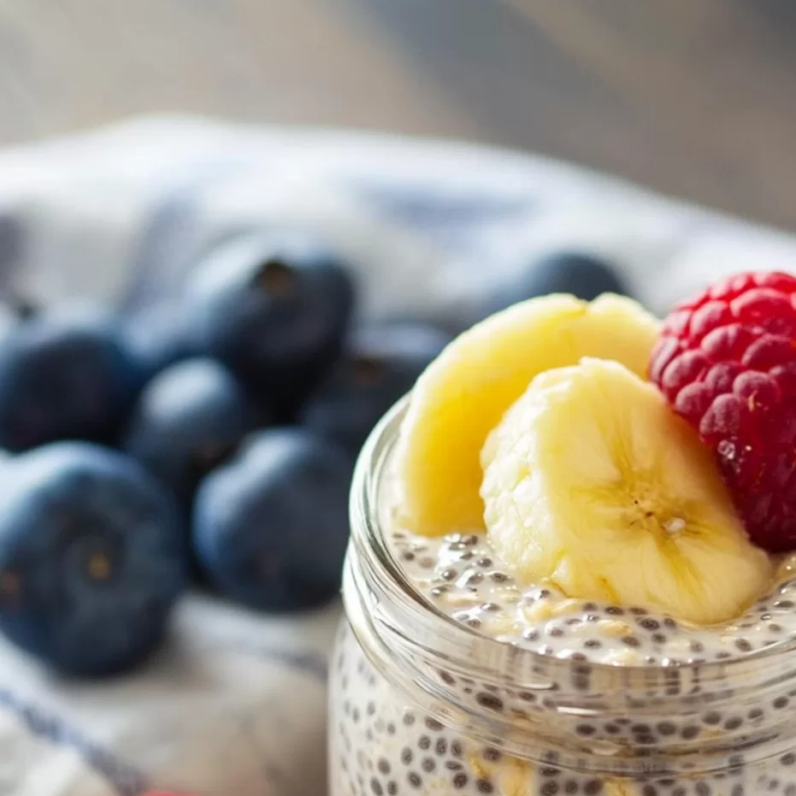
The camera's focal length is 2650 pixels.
Taking its longest dimension, the banana slice at x=614, y=500 measures about 0.03 m.
The segment joining the banana slice at x=614, y=500 and the jar rim at x=619, y=679 has a length of 0.02 m.
The banana slice at x=614, y=500 has a depth from the camera of 0.28 m.
The depth of the jar rim is 0.27 m.
